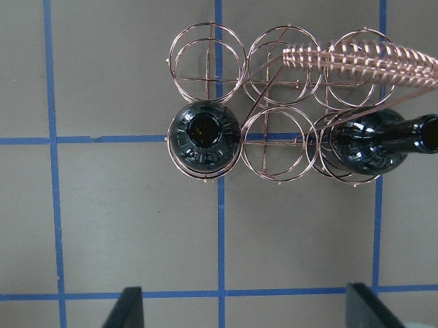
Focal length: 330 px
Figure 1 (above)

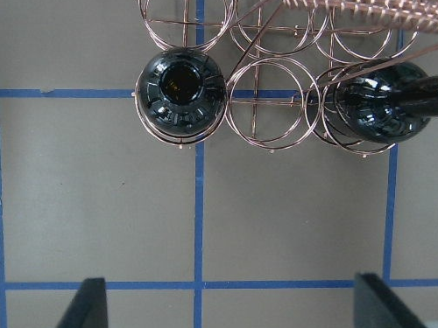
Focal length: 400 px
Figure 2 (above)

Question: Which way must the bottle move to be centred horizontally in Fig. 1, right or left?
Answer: left

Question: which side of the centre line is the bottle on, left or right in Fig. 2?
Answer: right

